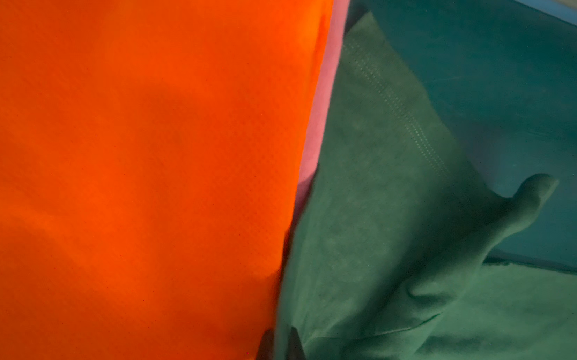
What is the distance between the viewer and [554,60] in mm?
182

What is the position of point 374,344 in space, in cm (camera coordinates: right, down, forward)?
(5.6, 10.1, 15.0)

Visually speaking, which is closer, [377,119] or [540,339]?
[377,119]

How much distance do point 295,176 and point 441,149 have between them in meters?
0.119

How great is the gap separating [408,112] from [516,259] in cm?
13.5

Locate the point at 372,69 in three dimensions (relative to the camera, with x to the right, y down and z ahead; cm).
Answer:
(5.1, -6.2, 15.0)

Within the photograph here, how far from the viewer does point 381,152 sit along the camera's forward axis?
0.151 meters

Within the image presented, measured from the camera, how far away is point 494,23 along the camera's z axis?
0.557 ft

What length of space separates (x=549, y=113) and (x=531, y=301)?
13.2cm

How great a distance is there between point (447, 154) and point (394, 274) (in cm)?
8.2

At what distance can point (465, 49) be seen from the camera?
166 millimetres

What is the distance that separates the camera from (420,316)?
5.73 inches

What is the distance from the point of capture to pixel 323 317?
14.9 centimetres

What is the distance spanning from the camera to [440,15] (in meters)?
0.161

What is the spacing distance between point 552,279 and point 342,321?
0.171 meters

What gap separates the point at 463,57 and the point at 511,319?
0.602 ft

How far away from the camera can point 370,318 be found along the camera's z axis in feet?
0.507

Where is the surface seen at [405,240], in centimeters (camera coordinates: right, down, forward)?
(7.7, 3.8, 15.6)

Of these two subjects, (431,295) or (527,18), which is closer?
(431,295)

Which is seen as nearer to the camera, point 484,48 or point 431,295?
point 431,295

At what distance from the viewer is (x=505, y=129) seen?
0.175 m
